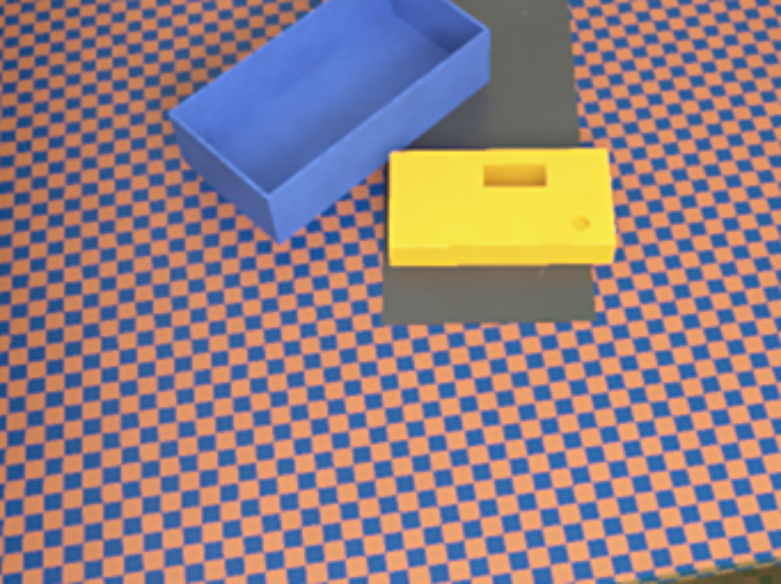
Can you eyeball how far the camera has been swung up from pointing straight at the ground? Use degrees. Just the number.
33
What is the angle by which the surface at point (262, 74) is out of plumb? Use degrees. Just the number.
0
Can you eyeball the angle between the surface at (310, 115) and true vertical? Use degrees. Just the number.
90
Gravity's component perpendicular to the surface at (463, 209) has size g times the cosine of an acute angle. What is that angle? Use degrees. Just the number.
0
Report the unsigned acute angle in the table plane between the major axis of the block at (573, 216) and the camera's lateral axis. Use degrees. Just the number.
1
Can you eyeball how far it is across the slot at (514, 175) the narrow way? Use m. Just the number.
0.028
